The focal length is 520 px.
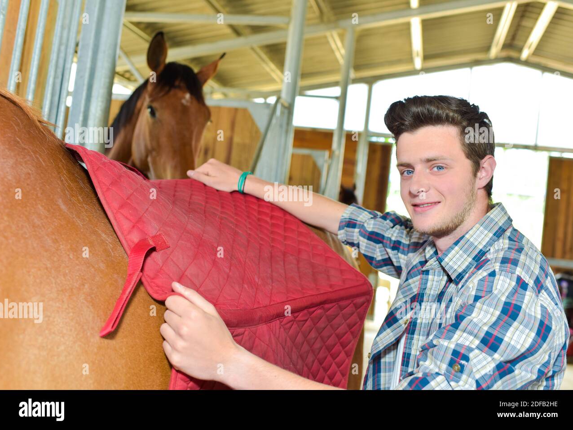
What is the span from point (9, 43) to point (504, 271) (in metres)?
1.32

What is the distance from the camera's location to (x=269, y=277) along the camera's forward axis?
3.38 ft

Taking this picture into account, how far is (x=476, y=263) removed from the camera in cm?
112

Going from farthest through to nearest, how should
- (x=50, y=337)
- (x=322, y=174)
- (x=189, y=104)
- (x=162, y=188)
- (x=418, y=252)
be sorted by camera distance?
(x=322, y=174) → (x=189, y=104) → (x=418, y=252) → (x=162, y=188) → (x=50, y=337)

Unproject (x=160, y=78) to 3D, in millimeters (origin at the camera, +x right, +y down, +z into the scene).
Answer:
(-793, -859, 3257)

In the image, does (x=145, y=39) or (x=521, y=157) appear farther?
(x=521, y=157)

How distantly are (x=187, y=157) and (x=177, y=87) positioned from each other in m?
0.47

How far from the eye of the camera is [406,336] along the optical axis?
4.00 ft

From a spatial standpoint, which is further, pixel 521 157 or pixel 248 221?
pixel 521 157

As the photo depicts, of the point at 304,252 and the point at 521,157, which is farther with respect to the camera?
the point at 521,157

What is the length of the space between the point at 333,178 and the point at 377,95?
6046 mm

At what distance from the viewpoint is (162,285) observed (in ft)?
2.59

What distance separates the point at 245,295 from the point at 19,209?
0.40 m

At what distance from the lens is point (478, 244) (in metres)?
1.15

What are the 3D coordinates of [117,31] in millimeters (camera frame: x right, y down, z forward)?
(-514, -558, 1568)

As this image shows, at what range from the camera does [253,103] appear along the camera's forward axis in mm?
4415

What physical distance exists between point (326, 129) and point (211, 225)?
462 inches

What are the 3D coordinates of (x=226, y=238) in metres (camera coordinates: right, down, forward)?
(-0.12, 0.05, 1.01)

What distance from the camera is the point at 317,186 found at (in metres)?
7.13

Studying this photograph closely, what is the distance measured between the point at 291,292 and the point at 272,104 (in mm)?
3338

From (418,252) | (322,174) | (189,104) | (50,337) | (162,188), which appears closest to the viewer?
(50,337)

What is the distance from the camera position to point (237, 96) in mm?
11262

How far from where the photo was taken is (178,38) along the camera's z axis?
819cm
